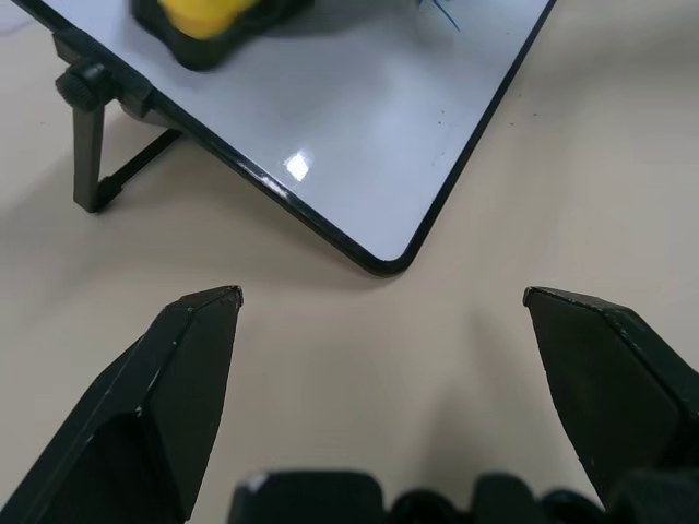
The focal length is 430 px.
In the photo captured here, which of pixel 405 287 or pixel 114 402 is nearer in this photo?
pixel 114 402

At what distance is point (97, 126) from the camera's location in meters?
0.14

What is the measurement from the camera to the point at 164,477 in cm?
6.3

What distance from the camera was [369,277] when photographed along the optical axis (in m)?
0.15

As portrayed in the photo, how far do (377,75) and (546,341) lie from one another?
124mm

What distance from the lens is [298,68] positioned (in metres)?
0.16

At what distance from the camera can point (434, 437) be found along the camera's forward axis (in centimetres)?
11.2

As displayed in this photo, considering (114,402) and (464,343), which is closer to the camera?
(114,402)

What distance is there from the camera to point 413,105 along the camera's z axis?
17.2 centimetres

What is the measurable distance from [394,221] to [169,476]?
0.11m

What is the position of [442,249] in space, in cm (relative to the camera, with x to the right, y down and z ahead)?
(3.3, -0.5, 15.7)

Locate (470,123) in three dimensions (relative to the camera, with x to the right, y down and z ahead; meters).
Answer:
(0.050, -0.059, 0.181)

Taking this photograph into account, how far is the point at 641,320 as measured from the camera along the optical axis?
0.238 feet

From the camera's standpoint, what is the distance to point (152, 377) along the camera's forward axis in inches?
2.44

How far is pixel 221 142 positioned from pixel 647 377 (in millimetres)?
128

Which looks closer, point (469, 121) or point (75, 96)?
point (75, 96)

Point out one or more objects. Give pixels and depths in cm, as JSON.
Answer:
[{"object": "small blue drawing", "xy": [449, 18], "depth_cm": 19.8}]
